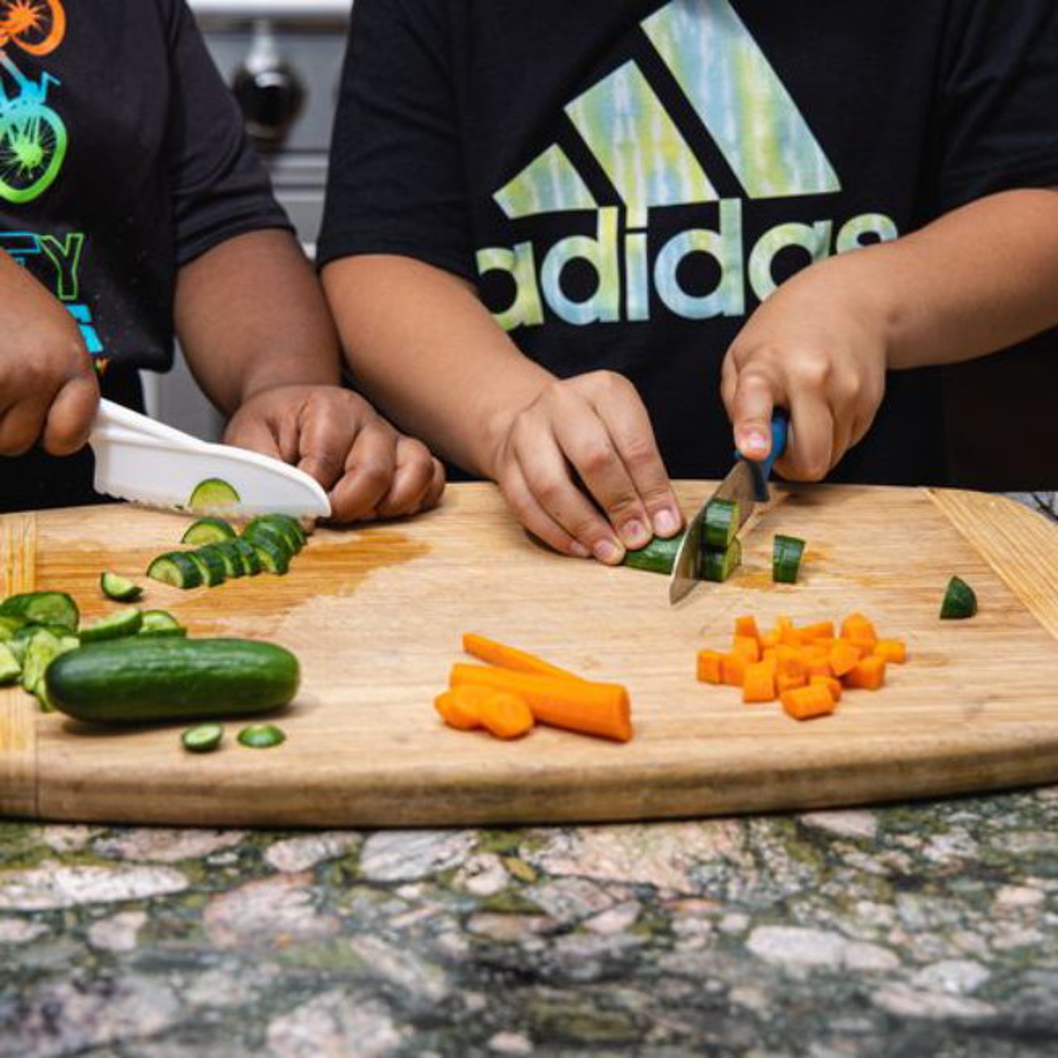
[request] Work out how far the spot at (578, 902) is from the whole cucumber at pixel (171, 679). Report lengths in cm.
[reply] 23.8 centimetres.
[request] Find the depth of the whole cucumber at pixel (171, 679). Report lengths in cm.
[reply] 121.2 centimetres.
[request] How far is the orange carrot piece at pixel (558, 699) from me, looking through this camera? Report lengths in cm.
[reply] 122.6 centimetres.
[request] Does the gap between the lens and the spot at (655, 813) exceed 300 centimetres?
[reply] No.
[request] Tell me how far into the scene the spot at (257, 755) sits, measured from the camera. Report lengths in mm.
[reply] 1203 millimetres.
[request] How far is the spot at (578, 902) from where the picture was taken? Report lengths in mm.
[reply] 1127 millimetres.
